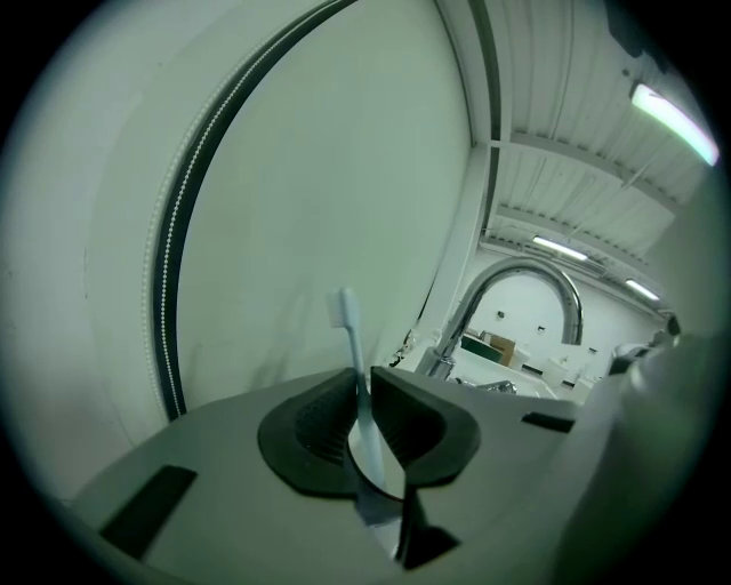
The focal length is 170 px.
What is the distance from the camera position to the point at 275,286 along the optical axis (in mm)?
274

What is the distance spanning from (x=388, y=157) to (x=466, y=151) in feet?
4.083

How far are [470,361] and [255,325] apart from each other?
662 millimetres

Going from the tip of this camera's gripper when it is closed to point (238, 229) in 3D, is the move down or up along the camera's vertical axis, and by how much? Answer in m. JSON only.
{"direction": "up", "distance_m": 0.135}

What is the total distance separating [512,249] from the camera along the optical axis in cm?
302.1

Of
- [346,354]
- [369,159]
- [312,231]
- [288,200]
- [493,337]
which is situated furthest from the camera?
[493,337]

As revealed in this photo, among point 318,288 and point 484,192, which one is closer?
point 318,288

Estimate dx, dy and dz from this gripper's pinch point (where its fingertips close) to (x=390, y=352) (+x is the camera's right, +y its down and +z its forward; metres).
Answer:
(0.148, 0.319, 0.866)

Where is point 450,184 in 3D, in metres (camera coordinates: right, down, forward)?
(0.535, -0.648, 0.897)

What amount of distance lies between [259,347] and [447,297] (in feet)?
4.295

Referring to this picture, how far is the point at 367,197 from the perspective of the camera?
0.377 meters

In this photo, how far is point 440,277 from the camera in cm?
129.8

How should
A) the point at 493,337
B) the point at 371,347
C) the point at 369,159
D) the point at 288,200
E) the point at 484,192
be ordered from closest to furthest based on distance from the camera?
the point at 288,200
the point at 369,159
the point at 371,347
the point at 484,192
the point at 493,337

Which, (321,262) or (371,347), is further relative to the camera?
(371,347)

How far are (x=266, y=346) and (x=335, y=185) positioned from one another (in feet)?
1.095

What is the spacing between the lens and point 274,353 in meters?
0.315

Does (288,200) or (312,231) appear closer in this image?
(288,200)

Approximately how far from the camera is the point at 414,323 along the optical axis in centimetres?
129.0

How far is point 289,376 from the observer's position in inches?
14.46

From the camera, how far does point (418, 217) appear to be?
0.655m

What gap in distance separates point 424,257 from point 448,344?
2.436ft

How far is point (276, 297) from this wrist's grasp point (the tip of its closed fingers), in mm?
238

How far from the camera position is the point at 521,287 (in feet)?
10.038

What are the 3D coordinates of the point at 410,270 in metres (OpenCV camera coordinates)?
(0.215, -0.090, 0.771)

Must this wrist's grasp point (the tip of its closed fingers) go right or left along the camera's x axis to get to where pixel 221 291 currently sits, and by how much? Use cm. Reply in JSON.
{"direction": "left", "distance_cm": 20.9}

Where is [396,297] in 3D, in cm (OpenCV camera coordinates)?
(14.6, 3.5, 74.6)

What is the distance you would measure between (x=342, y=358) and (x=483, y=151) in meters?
1.961
